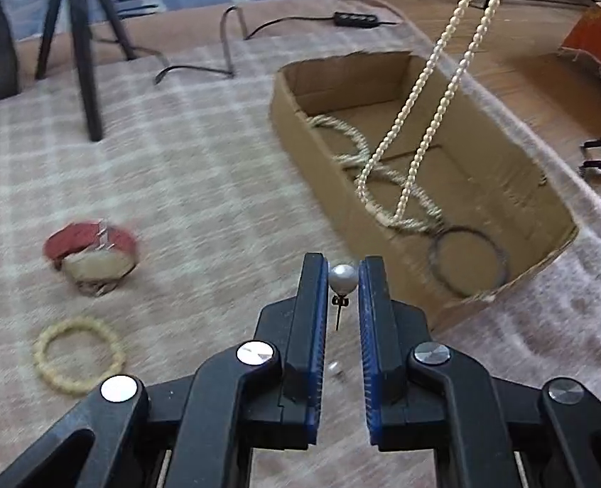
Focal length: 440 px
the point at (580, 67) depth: 1.382 metres.
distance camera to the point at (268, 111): 0.414 metres.
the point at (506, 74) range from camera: 1.210 metres.
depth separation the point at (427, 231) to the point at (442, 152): 0.065 metres.
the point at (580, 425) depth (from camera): 0.058 metres.
